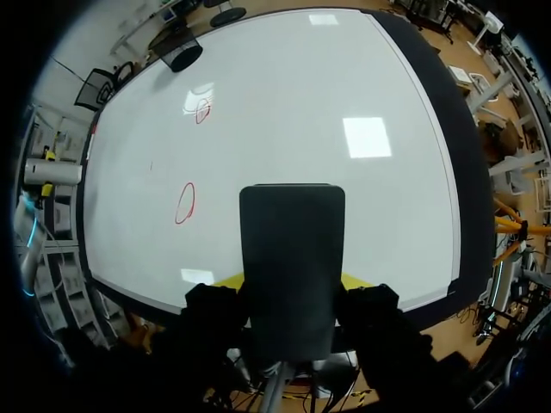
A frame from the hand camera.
pixel 262,342-to-pixel 171,140 depth gap (cm) = 14.7
distance camera to the eraser located at 291,258 (cm) = 8.0
pixel 354,124 z-depth (cm) = 19.2
sensor-to-pixel 255,131 distance (cm) = 20.9
the eraser located at 291,258 ↔ pixel 402,110 distance (cm) = 24.1
pixel 171,258 z-depth (cm) = 21.8
pixel 402,110 depth (from camera) (cm) = 18.4
